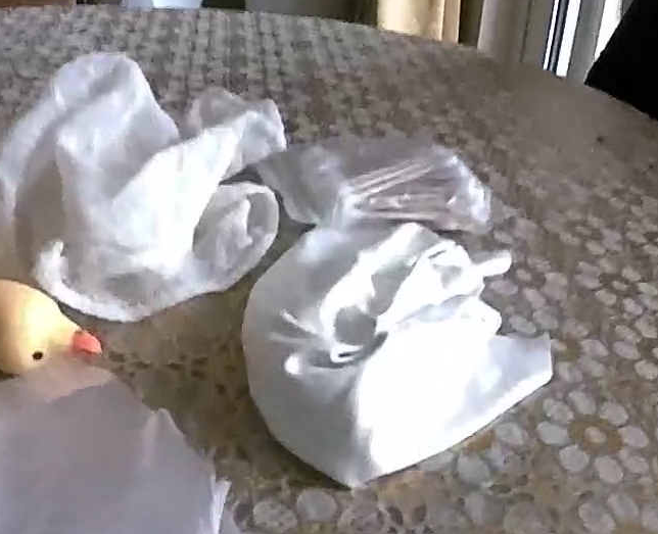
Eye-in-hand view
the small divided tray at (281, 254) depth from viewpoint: No small divided tray visible.
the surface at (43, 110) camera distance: 294 mm.
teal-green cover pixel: Not in view.
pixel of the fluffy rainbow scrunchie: Not in this picture.
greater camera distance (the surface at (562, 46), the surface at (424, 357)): The surface at (562, 46).
